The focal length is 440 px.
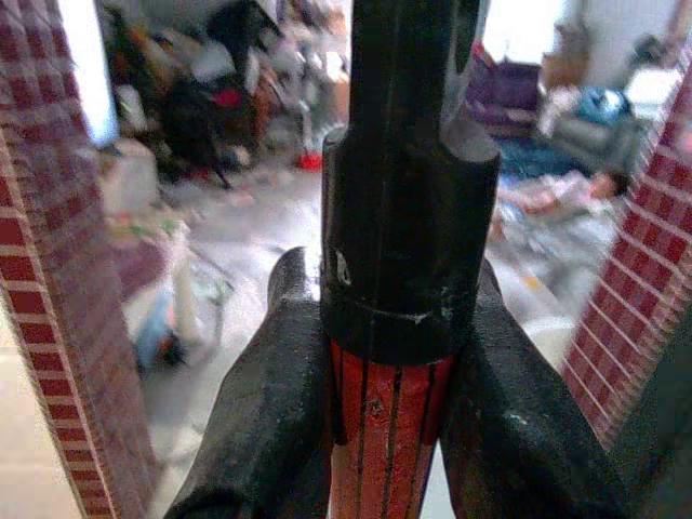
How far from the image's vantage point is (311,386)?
6.1cm

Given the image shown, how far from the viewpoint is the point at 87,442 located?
0.697 meters

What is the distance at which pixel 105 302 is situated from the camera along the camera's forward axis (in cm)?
70.8

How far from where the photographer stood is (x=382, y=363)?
0.207 ft

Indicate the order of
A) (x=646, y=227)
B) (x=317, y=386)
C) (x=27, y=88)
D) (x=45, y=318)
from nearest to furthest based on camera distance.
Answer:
(x=317, y=386)
(x=27, y=88)
(x=45, y=318)
(x=646, y=227)

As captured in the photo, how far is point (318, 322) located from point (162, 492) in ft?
3.598

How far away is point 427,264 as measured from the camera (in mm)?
57

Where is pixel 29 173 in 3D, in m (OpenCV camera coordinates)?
(-0.363, -0.094, 0.506)

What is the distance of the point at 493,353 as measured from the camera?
63 millimetres

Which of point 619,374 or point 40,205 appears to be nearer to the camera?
point 40,205

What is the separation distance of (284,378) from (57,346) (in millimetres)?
675

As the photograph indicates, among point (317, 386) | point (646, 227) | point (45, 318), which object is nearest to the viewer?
point (317, 386)

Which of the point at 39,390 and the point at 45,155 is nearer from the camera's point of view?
the point at 45,155

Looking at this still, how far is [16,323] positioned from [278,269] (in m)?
0.642

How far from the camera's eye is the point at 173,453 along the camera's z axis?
1038 mm

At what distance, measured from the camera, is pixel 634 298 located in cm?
71.0

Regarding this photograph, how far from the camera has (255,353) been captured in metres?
0.073

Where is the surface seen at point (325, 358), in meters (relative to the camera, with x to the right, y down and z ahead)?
(-0.003, 0.015, 0.066)

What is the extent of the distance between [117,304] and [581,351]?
85.5 centimetres

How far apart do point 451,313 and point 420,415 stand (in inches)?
0.78

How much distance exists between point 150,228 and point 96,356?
57.3 centimetres

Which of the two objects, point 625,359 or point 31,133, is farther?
point 625,359

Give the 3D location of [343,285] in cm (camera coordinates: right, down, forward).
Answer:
(0.0, 0.4, 6.2)
